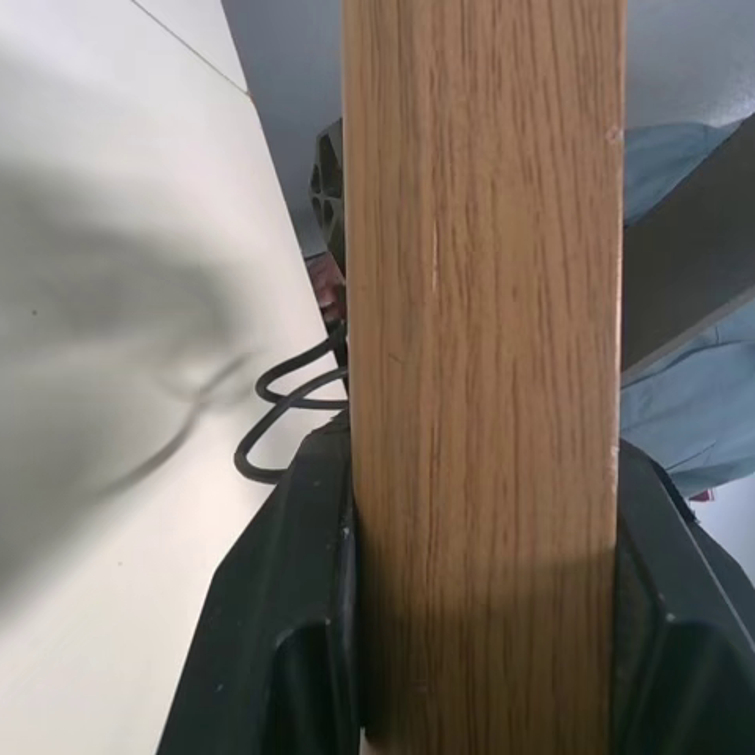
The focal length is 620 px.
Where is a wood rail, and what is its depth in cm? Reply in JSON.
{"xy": [485, 392], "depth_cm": 6.6}
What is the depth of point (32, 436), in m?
0.195
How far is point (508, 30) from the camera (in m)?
0.066
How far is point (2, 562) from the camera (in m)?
0.169
